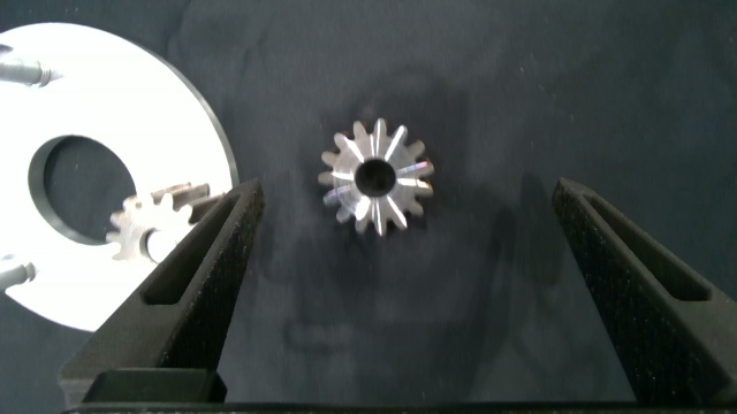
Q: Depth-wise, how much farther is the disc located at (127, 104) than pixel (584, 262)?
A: ~48 millimeters
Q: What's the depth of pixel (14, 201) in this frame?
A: ~168 millimeters
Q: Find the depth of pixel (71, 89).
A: ~154 millimeters
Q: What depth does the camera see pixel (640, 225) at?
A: ~156 millimeters
